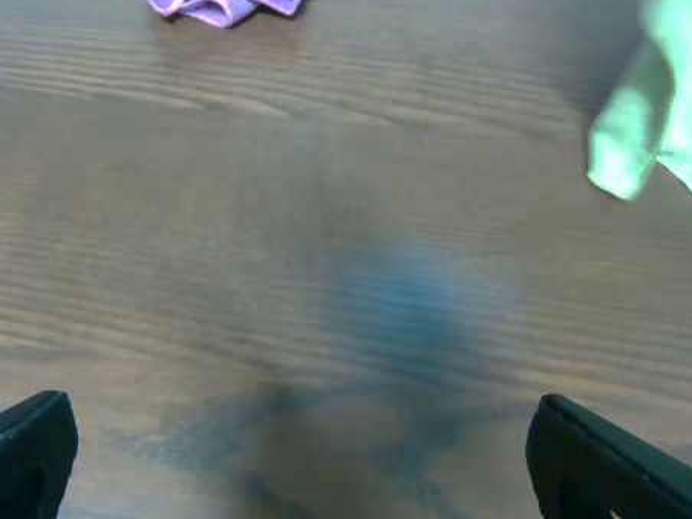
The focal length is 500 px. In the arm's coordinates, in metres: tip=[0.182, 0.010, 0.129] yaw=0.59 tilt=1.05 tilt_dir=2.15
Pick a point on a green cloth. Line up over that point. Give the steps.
Green cloth: pixel (689, 118)
Where the gripper would land: (285, 507)
Offset right in the picture: about 0.233 m
Offset up in the picture: about 0.200 m
Picture right, in the arm's axes = (cos(yaw), sin(yaw)) = (cos(0.59), sin(0.59)) = (0.831, 0.556)
Picture up, in the arm's axes = (-sin(yaw), cos(yaw)) = (-0.556, 0.831)
Move = offset right * picture right + offset up * picture up = 0.233 * (0.831, 0.556) + 0.200 * (-0.556, 0.831) = (0.082, 0.296) m
Target = tip + move = (0.182, 0.010) + (0.082, 0.296) = (0.264, 0.306) m
Distance to move = sqrt(0.082^2 + 0.296^2) = 0.307 m
Lined up to begin with (within 0.02 m)? 0.307 >= 0.02, so no
